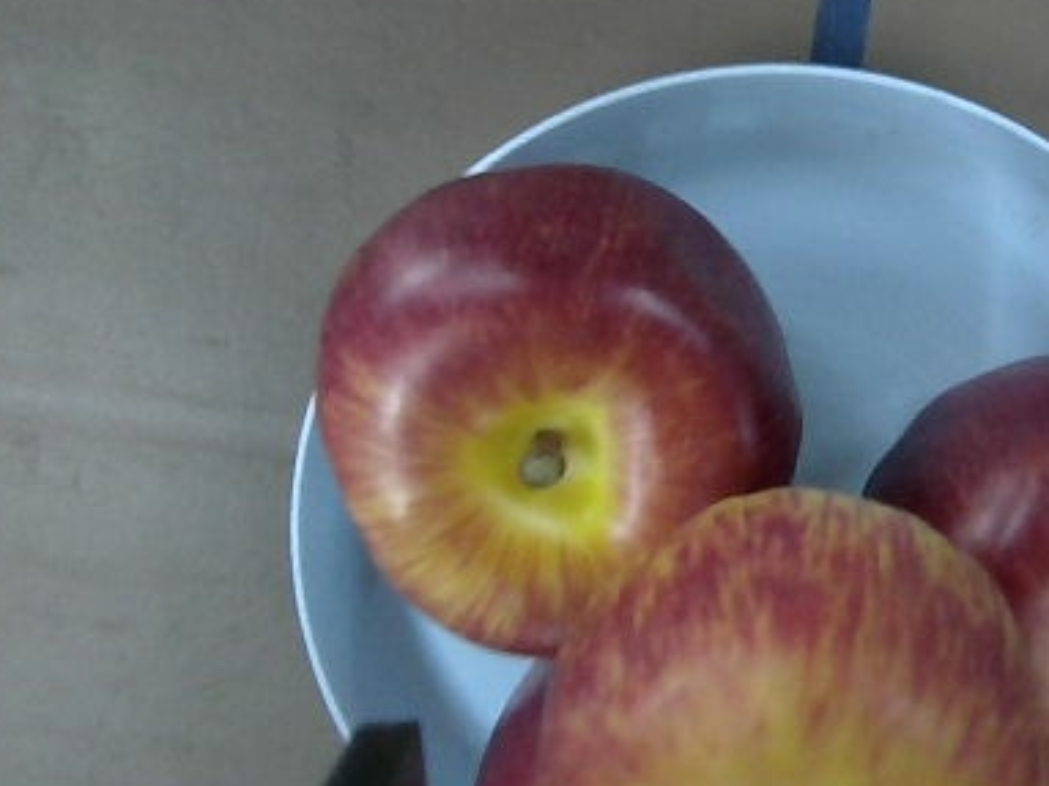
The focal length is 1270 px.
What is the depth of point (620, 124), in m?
0.226
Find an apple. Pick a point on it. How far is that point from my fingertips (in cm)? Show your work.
Where the fingertips would meet: pixel (806, 749), depth ≈ 16.0 cm
Apple: pixel (557, 371), depth ≈ 18.0 cm
Ahead = object depth - fingertip depth = 18.0 - 16.0 = 2.0 cm
Right of the fingertips ≈ -3.4 cm
Down from the fingertips ≈ -4.7 cm
Distance = √(ahead² + right² + down²) = √(2.0² + (-3.4)² + (-4.7)²) = 6.1 cm
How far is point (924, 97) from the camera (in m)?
0.221
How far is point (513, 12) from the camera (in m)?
0.240
